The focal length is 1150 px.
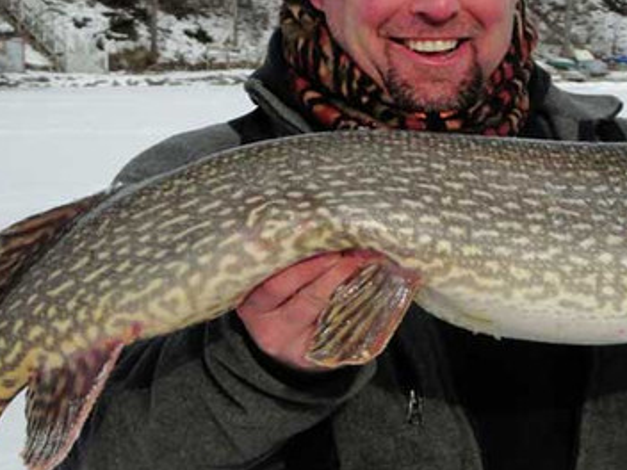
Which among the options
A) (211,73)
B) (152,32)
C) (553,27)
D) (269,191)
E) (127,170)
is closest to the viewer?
(269,191)

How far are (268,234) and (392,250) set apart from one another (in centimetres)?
21

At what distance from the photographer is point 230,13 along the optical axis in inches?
1433

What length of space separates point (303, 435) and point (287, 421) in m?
0.16

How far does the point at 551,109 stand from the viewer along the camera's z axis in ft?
7.71

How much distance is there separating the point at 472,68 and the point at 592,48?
39.0 meters

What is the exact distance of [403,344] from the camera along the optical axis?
2.02m

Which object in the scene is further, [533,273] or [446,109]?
[446,109]

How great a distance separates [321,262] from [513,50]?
0.80 m

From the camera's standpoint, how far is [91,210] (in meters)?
1.96

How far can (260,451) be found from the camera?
181cm

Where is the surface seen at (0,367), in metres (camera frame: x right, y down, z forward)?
(-0.50, 0.21, 1.91)

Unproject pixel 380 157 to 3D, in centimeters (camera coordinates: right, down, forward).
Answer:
(11, -13, 188)

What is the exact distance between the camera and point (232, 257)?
1807 mm

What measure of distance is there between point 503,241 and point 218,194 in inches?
18.5

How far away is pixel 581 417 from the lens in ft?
6.41

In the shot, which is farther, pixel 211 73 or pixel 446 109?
pixel 211 73

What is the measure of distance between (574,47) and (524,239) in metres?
38.6

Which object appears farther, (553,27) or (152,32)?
(553,27)

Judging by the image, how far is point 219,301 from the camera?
1.83 meters

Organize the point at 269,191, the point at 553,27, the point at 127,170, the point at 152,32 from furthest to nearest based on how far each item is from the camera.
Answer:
the point at 553,27, the point at 152,32, the point at 127,170, the point at 269,191

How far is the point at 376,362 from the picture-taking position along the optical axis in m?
1.95

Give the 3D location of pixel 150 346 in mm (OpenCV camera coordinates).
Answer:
(-281, 193, 2042)
